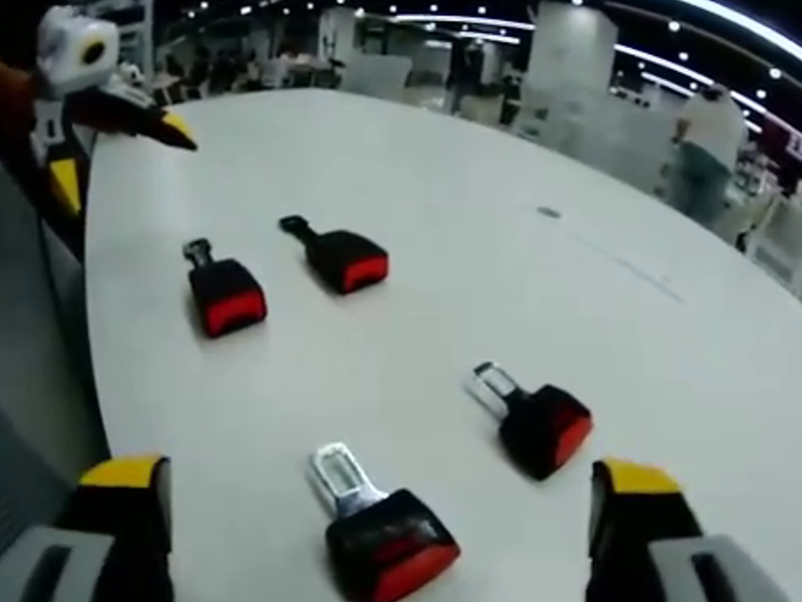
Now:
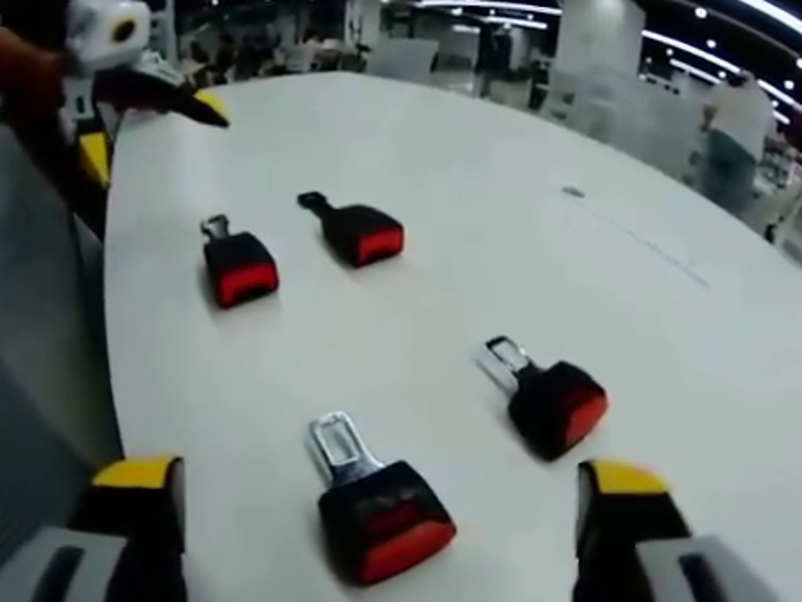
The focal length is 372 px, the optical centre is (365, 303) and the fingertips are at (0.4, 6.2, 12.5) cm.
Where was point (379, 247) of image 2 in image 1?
[364, 274]
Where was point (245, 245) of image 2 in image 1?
[231, 273]
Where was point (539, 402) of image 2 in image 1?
[528, 424]
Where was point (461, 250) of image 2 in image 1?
[443, 275]
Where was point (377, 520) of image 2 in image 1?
[385, 548]
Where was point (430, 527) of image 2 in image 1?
[435, 550]
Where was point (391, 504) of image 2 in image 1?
[398, 532]
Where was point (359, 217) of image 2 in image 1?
[344, 244]
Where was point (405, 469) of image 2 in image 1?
[407, 496]
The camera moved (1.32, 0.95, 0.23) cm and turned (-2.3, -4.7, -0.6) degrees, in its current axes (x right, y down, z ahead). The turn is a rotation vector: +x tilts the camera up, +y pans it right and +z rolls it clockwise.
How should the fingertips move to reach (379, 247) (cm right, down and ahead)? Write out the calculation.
Same point in image 1: (364, 274)
Lens distortion: small
Corrected for the turn = (364, 274) rotated by (2.3, 4.7, 0.6) degrees = (395, 259)
Disparity in x = 395 - 379 = 16 px
Pixels from centre = 395 - 365 = 30 px
Depth = (focal length * move right - pixels from centre * move ahead) / disparity = (372 * 1.32 - 30 * 0.23) / 16 = (491.04 - 6.9) / 16 = 484.14 / 16 = 30.3 cm
Right of the camera = (x - centre x) * depth / focal length = (379 - 365) * 30.3 / 372 = 1.1 cm
Down from the camera = (y - centre y) * depth / focal length = (247 - 303) * 30.3 / 372 = -4.6 cm
Offset = (right, down, depth) - fingertips = (1.1, -4.6, 30.3) - (0.4, 6.2, 12.5) = (0.7, -10.8, 17.8) cm
Would closing now pinch that exact spot? no
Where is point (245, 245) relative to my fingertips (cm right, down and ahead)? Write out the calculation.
Same point in image 1: (231, 273)
Lens distortion: small
Corrected for the turn = (231, 273) rotated by (2.3, 4.7, 0.6) degrees = (264, 258)
Disparity in x = 264 - 245 = 19 px
Pixels from centre = 264 - 365 = -101 px
Depth = (focal length * move right - pixels from centre * move ahead) / disparity = (372 * 1.32 - (-101) * 0.23) / 19 = (491.04 - (-23.23)) / 19 = 514.27 / 19 = 27.1 cm
Right of the camera ~ -9.2 cm
Down from the camera ~ -4.4 cm
Offset = (right, down, depth) - fingertips = (-9.2, -4.4, 27.1) - (0.4, 6.2, 12.5) = (-9.6, -10.6, 14.6) cm
Would closing now pinch that exact spot? no
